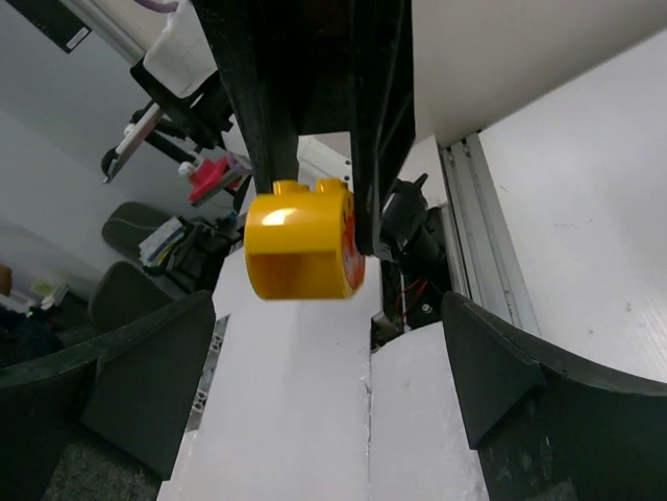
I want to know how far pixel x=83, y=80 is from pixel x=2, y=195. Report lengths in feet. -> Just about 3 ft.
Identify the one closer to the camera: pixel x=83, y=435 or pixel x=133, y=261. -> Pixel x=83, y=435 is closest.
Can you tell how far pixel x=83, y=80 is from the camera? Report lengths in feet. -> Depth: 7 ft.
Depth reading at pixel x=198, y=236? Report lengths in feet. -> Maybe 9 ft.
